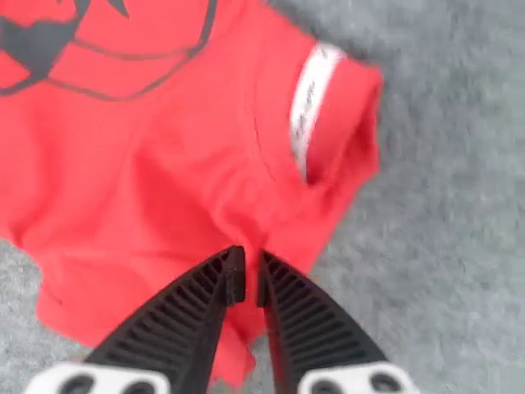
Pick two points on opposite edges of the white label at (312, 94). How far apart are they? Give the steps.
True span: about 4.7 cm
Edges: (294, 156), (327, 45)
Apparent span = sqrt((327 - 294)^2 + (156 - 45)^2) = 116 px
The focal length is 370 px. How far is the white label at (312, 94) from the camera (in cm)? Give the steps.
Distance from the camera = focal length * true span / apparent span = 370 * 4.7 / 116 = 15.0 cm
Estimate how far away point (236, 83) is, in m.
0.158
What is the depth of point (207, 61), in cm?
16.4
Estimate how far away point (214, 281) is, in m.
0.117
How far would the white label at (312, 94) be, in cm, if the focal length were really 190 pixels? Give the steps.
Distance from the camera = focal length * true span / apparent span = 190 * 4.7 / 116 = 7.7 cm
